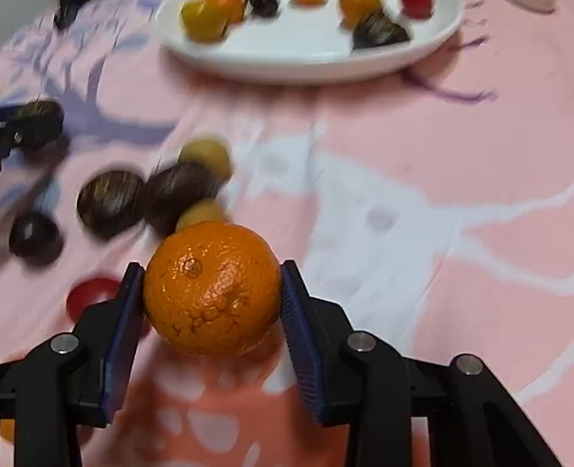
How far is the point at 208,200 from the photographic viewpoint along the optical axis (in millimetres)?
158

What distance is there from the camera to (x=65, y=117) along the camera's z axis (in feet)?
0.793

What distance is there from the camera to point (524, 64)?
0.223 metres

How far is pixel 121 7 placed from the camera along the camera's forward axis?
1.235ft

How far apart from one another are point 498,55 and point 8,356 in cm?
36.7

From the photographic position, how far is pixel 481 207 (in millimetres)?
163

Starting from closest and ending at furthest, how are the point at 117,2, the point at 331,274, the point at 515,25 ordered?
the point at 331,274, the point at 515,25, the point at 117,2

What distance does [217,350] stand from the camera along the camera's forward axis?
0.358 ft

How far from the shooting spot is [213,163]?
0.178 metres

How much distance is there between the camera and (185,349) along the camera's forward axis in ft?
0.358

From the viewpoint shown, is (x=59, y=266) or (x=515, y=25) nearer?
(x=59, y=266)

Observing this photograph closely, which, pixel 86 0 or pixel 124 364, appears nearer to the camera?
pixel 124 364

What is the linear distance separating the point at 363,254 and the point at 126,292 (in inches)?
3.83

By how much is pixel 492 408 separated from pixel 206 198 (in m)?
0.133

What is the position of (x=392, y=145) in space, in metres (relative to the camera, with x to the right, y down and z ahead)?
(0.058, -0.045, 0.192)

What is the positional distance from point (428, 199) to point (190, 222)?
0.110m

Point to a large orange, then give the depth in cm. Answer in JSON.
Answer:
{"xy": [212, 288], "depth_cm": 10.7}

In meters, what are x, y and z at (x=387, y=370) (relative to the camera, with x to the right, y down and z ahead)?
(0.023, 0.030, 0.077)
